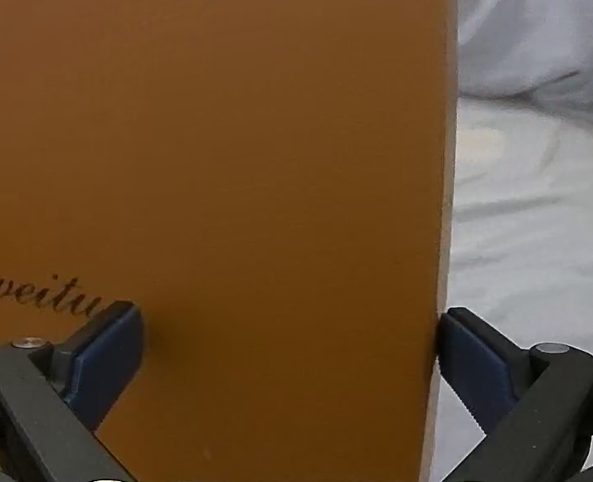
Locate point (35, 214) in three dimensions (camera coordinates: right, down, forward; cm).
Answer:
(-6.6, -0.6, 14.8)

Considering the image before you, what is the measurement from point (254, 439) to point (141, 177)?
2.53 inches

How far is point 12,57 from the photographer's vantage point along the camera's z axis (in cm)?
15.3

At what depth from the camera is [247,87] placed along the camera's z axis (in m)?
0.137

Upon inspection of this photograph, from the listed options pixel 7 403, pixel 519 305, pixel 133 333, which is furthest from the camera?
pixel 519 305

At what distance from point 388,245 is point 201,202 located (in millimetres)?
42

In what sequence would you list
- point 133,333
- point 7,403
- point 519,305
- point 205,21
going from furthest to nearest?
point 519,305 > point 205,21 > point 133,333 > point 7,403

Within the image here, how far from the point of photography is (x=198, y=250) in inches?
5.37

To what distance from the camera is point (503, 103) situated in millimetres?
710

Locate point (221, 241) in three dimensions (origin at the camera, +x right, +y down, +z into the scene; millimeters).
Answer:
(-16, 0, 136)

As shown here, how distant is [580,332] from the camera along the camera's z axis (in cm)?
44.6

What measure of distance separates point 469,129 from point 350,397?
1.950 feet

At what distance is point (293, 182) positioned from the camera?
0.134 metres

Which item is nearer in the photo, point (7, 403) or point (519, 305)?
point (7, 403)

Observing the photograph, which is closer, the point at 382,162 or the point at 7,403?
the point at 7,403

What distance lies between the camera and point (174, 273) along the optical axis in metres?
0.137

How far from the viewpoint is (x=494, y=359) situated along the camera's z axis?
0.103 metres

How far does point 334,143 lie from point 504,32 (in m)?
0.768

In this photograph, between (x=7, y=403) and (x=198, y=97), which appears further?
(x=198, y=97)

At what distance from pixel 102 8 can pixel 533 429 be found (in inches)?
5.40

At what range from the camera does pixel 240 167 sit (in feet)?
0.447

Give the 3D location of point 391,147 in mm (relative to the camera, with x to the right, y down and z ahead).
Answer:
(20, -20, 131)

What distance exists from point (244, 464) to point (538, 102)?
681 mm
